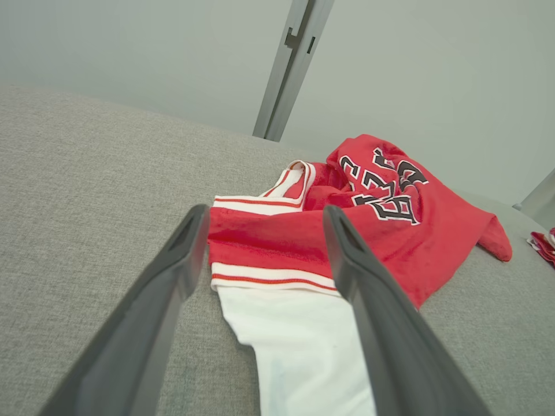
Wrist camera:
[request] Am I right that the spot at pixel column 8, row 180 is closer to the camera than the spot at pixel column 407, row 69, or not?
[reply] yes
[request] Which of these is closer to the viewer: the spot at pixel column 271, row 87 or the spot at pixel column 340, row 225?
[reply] the spot at pixel column 340, row 225
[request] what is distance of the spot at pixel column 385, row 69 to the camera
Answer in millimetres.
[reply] 674 mm
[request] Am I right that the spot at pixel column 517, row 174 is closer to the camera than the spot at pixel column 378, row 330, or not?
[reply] no
